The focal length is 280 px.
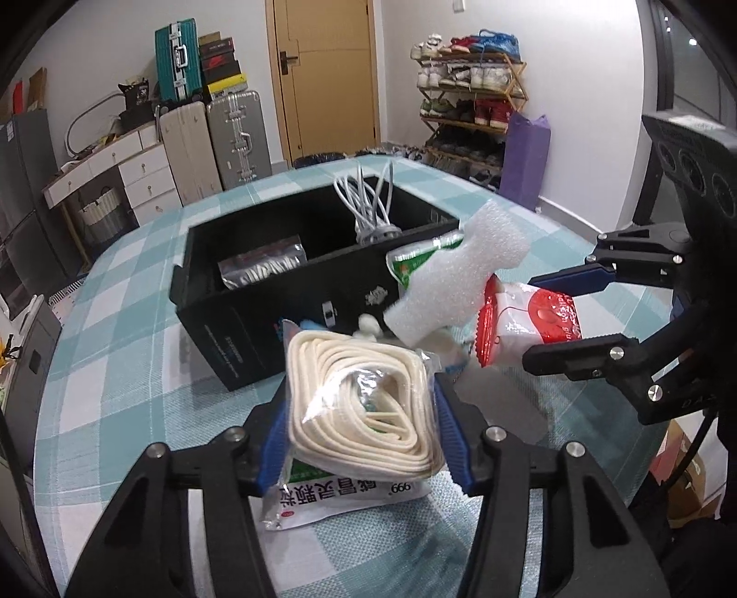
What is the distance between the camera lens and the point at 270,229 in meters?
0.233

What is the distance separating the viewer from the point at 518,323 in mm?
125

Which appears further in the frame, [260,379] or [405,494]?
[260,379]

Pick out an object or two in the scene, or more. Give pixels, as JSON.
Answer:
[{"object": "table", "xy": [115, 322]}]

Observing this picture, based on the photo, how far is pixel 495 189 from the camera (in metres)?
1.327

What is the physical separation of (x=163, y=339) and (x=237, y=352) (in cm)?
11.9

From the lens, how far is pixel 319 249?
26.9 centimetres

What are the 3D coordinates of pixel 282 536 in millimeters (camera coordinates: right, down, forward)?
(-42, 115, 101)

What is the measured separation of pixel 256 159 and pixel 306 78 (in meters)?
0.924

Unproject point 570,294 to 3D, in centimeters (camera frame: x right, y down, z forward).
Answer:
(12.8, -0.7, 14.5)

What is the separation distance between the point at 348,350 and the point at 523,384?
4.86 inches

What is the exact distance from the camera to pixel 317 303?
0.158 metres

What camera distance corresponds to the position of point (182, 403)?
15.8cm

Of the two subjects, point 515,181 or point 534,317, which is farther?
point 515,181

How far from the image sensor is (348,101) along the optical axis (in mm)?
1978

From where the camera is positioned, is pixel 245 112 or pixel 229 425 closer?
pixel 229 425

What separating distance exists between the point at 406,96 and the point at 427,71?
0.723 m

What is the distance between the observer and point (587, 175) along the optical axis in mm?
968
